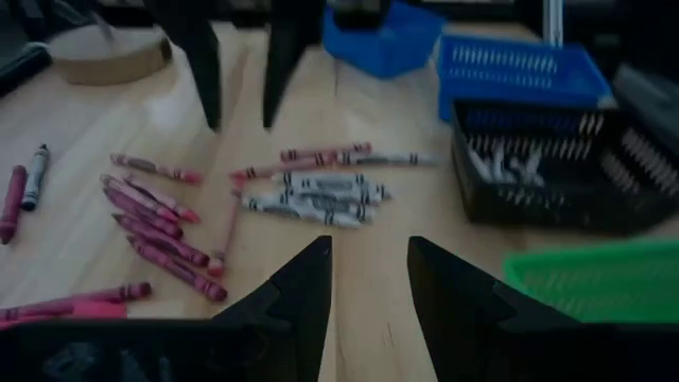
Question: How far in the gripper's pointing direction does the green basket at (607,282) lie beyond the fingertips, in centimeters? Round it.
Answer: 7 cm.

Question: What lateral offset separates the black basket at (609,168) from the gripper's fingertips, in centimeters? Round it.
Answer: Right: 22 cm.

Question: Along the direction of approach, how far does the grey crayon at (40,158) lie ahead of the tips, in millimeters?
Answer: 201 mm.

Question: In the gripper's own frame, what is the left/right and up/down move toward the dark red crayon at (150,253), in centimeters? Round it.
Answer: Left: 14 cm, down: 6 cm.

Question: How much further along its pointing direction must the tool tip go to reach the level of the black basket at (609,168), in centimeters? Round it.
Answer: 18 cm.

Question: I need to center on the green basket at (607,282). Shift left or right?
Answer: Right.

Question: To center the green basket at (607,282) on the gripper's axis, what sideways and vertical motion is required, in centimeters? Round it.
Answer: Right: 14 cm, down: 6 cm.

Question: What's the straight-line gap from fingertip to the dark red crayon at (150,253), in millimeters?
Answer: 185 mm.

